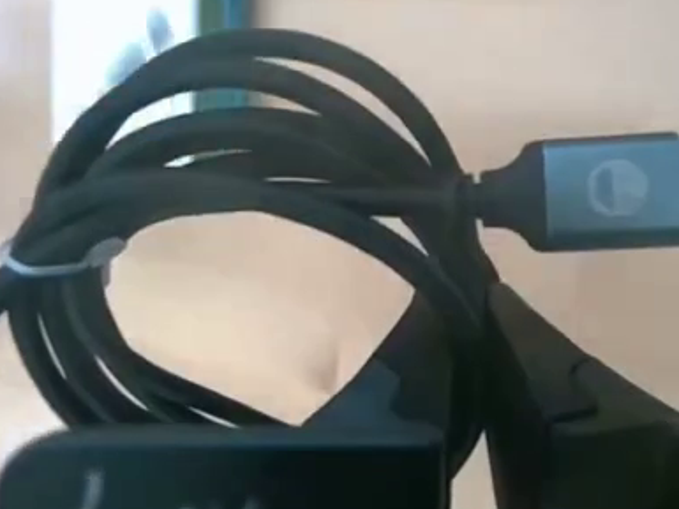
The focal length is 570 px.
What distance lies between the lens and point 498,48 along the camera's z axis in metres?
0.228

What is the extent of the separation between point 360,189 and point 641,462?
0.066 m

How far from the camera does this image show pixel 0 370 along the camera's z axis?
365 mm

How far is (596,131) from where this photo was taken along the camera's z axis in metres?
0.216

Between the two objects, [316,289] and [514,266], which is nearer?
[514,266]

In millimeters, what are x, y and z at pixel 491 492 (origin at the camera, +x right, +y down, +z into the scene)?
(67, 105, 251)

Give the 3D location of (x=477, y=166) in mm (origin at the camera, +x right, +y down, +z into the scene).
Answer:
(58, -37, 237)

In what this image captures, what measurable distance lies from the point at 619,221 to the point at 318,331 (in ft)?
0.655

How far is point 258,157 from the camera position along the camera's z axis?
0.103 meters

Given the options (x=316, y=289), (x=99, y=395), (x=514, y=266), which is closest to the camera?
(x=99, y=395)

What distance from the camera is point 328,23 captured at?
25.7 cm

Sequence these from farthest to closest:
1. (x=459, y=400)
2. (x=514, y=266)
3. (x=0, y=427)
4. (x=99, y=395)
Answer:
(x=0, y=427) → (x=514, y=266) → (x=99, y=395) → (x=459, y=400)

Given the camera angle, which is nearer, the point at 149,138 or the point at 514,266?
the point at 149,138

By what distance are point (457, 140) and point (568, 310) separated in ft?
0.279

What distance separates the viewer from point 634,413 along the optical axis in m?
0.060

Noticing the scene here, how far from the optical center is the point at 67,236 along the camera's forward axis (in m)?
0.103

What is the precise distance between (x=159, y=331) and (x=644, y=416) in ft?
0.936

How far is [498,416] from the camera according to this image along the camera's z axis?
0.257ft

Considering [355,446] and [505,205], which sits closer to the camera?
[355,446]

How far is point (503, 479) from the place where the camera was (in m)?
0.078

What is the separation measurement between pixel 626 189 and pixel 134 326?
0.283m

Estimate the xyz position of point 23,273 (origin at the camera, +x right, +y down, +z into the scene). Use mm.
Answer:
(-55, 3, 106)

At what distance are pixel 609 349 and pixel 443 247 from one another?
161 mm
